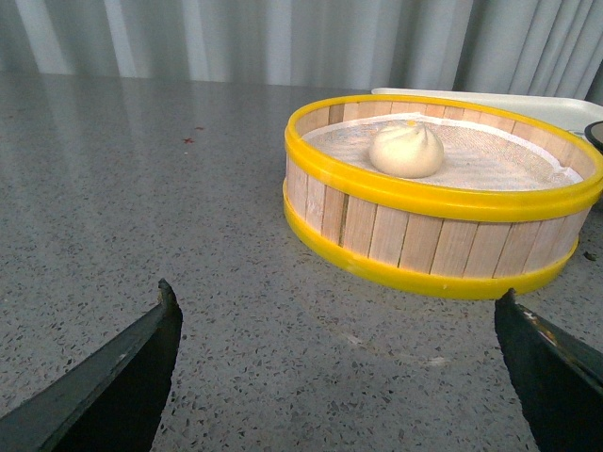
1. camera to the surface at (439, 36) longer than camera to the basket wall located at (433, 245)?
Yes
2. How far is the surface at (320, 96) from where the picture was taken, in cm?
It's roughly 67.2 cm from the lens.
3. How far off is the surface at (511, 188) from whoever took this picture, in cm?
Somewhere near 28.2 cm.
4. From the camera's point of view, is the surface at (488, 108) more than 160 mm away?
Yes
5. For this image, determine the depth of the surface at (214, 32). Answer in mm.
Roughly 674 mm.
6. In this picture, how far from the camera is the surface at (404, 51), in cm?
The surface at (404, 51) sits about 70.6 cm away.
